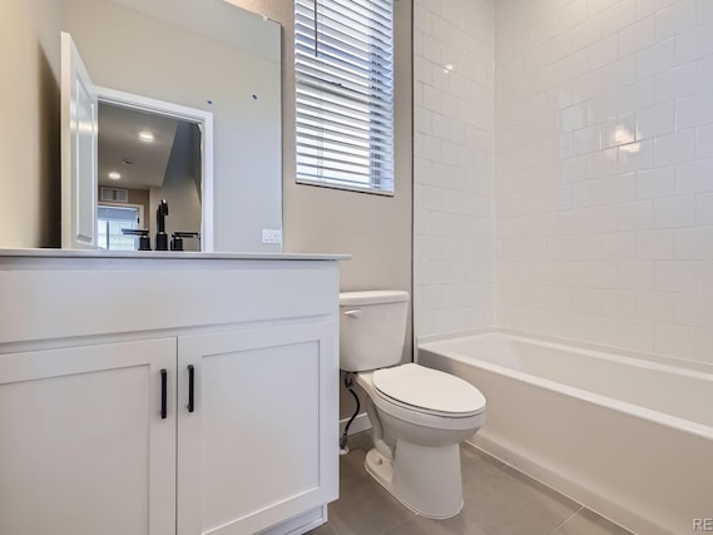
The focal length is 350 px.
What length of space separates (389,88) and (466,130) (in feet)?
1.97

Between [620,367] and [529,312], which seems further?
[529,312]

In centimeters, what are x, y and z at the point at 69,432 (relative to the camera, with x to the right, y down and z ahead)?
(-63, 36, 79)

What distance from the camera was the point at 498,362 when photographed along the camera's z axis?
86.2 inches

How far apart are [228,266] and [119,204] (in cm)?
66

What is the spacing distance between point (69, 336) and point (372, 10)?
2.05 meters

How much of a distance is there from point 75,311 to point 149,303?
14 centimetres

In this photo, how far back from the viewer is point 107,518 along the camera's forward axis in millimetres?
838

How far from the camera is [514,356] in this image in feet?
7.09

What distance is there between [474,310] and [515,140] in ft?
3.72

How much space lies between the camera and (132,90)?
1347mm

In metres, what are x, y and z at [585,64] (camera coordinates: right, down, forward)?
(1.26, -1.11, 1.85)

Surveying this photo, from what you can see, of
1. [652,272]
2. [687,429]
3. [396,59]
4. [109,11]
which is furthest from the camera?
[396,59]

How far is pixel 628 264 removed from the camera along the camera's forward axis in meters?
1.70

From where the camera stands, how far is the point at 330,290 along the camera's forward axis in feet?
3.80

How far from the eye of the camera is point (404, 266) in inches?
78.4

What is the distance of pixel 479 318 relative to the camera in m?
2.29

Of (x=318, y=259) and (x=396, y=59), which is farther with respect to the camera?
(x=396, y=59)

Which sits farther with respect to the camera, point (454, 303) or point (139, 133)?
point (454, 303)

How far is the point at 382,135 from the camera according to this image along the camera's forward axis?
6.44 ft

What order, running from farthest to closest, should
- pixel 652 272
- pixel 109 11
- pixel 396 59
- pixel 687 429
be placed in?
pixel 396 59 > pixel 652 272 > pixel 109 11 > pixel 687 429

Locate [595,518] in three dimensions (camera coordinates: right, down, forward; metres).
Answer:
(0.86, 0.90, 1.21)

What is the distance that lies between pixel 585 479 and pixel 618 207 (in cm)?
129
